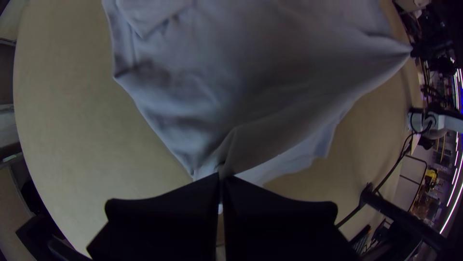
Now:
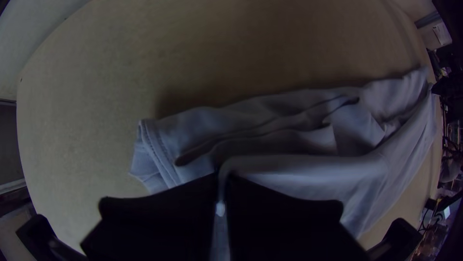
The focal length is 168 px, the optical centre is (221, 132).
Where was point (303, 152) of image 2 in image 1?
out of view
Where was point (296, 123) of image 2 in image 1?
out of view
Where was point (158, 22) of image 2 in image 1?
out of view
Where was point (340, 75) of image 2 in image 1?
out of view
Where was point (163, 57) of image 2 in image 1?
out of view
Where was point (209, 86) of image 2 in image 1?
out of view
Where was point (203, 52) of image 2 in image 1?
out of view
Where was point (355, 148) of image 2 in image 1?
out of view
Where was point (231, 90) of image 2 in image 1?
out of view
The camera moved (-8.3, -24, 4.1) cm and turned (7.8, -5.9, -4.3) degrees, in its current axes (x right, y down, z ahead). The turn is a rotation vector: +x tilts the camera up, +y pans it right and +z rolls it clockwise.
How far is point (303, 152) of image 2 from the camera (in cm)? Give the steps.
Match in image 1: out of view, so can't triangulate
Estimated depth ≈ 12.2 cm
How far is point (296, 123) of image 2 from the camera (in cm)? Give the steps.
Match in image 1: out of view, so can't triangulate
Estimated depth ≈ 12.4 cm
